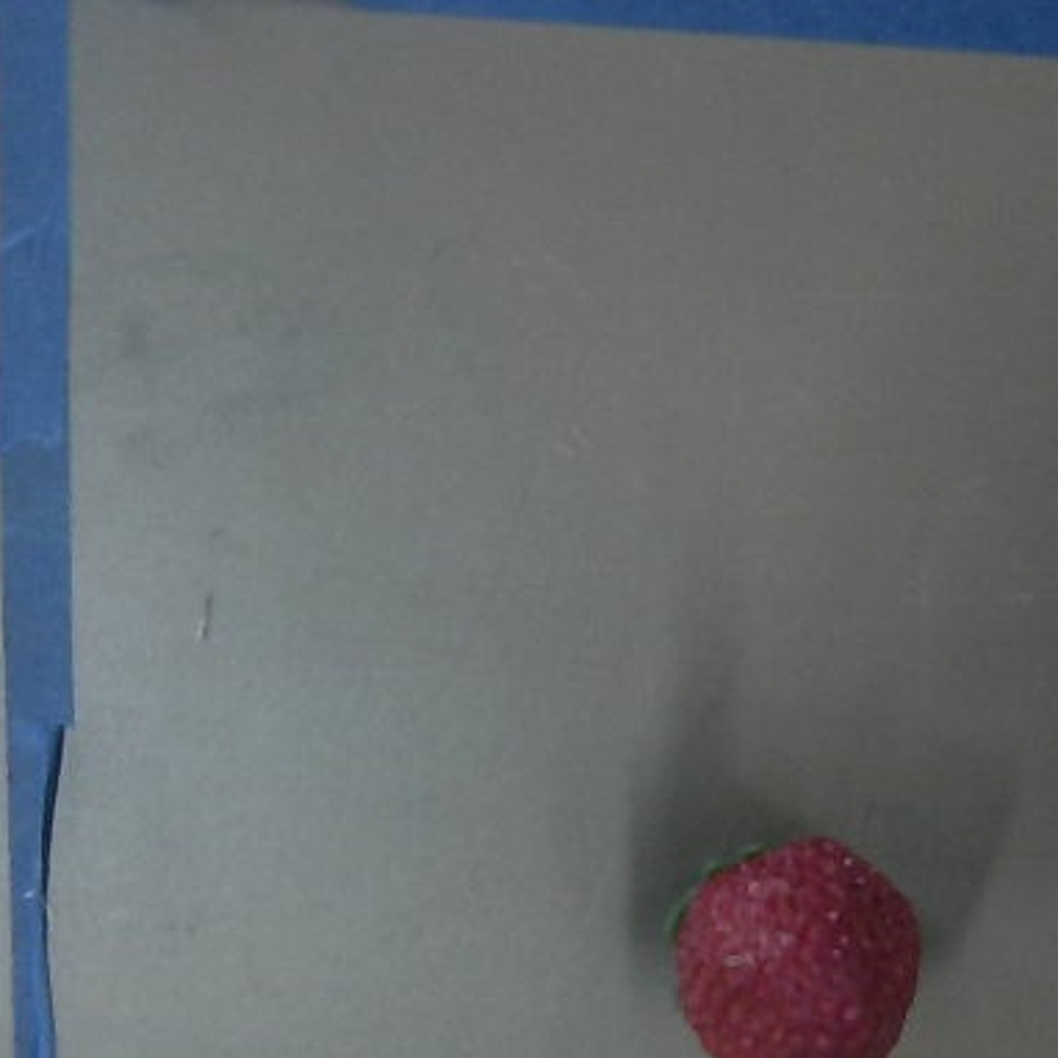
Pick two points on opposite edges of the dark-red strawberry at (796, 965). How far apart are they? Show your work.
True size ≈ 3.1 cm
Edges: (681, 985), (921, 945)
Size in pixels = √((921 - 681)² + (985 - 945)²) = 243 px
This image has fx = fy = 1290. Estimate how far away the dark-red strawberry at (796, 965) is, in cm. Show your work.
Distance = focal length × true size / size in pixels = 1290 × 3.1 / 243 = 16.5 cm
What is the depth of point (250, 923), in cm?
19.1
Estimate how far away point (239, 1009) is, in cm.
19.4
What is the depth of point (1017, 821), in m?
0.181
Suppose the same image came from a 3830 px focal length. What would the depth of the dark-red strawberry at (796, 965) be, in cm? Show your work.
Distance = focal length × true size / size in pixels = 3830 × 3.1 / 243 = 48.9 cm
